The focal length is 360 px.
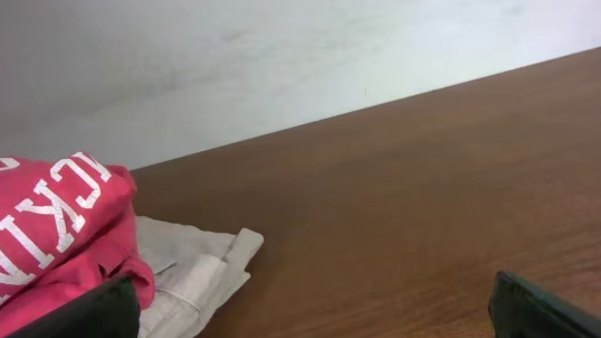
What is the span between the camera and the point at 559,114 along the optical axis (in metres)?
0.45

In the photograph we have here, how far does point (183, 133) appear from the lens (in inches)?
24.46

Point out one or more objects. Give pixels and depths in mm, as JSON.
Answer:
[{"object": "red T-shirt", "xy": [36, 236], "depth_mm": 210}, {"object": "pale wall", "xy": [293, 29], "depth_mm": 554}]

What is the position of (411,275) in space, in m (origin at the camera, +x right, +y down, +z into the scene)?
(0.093, 0.089, 0.301)

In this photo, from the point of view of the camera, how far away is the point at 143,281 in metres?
0.26

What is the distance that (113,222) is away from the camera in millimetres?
248

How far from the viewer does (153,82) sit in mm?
577

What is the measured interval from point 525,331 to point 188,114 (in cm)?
59.2

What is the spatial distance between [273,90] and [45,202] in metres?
0.42

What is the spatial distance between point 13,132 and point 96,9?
0.25 meters

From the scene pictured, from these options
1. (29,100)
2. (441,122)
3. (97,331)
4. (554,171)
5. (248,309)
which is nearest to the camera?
(97,331)

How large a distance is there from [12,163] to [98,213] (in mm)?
100

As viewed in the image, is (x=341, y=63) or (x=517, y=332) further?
(x=341, y=63)

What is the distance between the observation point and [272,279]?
33.9 centimetres

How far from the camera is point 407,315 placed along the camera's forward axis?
0.890 ft

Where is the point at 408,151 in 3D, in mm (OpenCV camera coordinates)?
(141, -23, 468)

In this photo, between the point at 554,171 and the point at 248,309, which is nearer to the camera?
the point at 248,309

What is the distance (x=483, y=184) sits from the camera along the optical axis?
37.6cm
